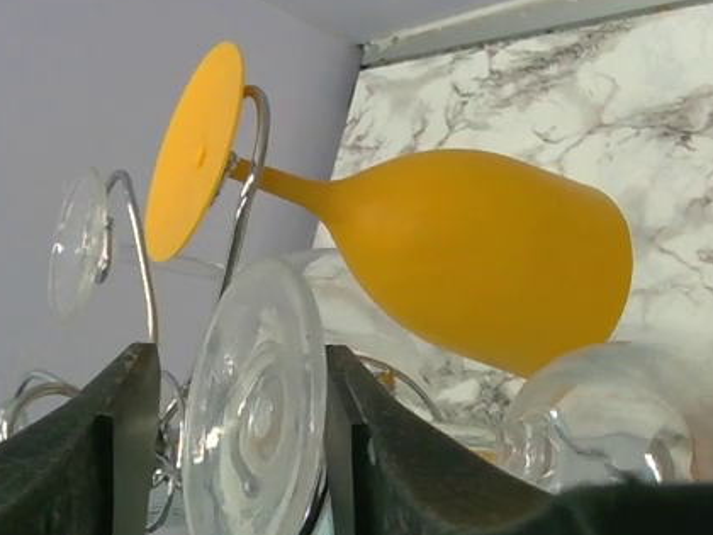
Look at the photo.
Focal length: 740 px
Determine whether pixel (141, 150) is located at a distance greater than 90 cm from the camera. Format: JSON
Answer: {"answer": false}
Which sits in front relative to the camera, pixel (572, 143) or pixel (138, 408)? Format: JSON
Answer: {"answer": "pixel (138, 408)"}
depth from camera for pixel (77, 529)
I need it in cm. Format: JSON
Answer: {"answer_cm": 8.0}
